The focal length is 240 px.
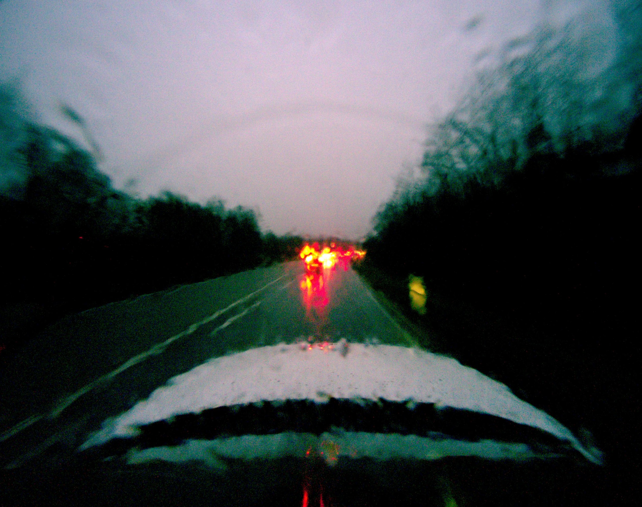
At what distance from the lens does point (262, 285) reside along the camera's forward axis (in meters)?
11.5

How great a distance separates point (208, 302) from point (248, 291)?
7.01 ft

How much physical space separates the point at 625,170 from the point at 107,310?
22976 millimetres

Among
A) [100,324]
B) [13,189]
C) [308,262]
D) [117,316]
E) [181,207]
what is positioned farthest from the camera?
[181,207]

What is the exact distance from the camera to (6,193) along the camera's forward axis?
41.8ft

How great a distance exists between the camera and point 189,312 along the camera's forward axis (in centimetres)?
644

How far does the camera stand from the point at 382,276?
51.6 ft

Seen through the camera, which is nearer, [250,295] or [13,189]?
[250,295]

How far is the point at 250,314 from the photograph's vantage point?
6.15 m

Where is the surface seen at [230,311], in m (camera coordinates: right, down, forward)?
(-2.67, 1.64, 6.75)

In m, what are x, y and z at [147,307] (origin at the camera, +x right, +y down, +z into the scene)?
(-5.24, 1.59, 7.05)

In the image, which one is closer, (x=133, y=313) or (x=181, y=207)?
(x=133, y=313)

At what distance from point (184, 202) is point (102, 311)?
18.6m

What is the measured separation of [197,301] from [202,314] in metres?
1.79

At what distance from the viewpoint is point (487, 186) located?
35.7 feet

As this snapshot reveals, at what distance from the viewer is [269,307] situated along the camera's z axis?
6.99 metres

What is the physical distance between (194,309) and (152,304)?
1.91m

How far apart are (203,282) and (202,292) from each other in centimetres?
366

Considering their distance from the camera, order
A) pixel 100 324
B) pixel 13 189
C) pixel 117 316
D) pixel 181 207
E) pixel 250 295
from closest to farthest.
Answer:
pixel 100 324 → pixel 117 316 → pixel 250 295 → pixel 13 189 → pixel 181 207

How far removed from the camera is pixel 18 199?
1285 cm

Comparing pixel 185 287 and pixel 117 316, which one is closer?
pixel 117 316

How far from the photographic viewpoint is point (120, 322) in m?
5.39

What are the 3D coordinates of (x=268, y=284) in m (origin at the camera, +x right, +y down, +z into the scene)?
(-2.89, 1.62, 12.15)
